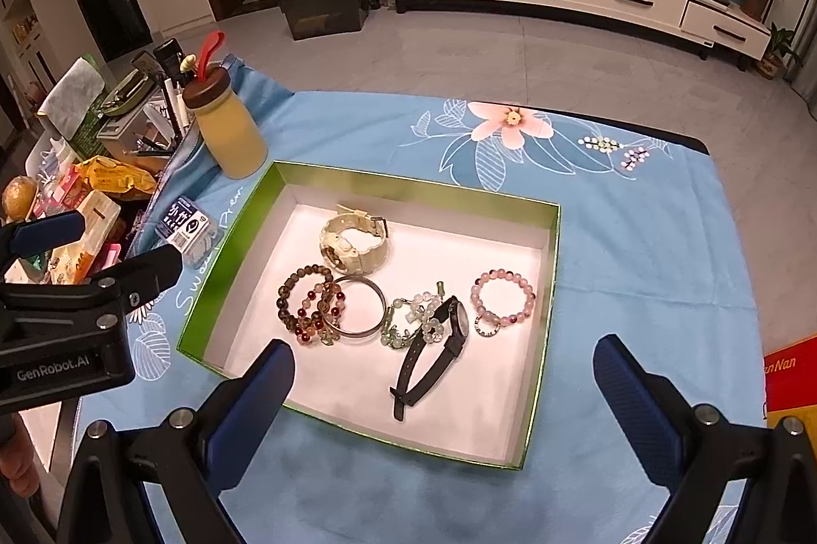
**Would you say the cream watch near column 339, row 254 is wider than 10 centimetres? Yes or no?**
no

**I'm trying to figure out if the blue floral cloth or the box near column 450, row 233 is closer to the camera. Which? Reply in plain English.**
For the blue floral cloth versus the box near column 450, row 233, closer to the camera is the blue floral cloth.

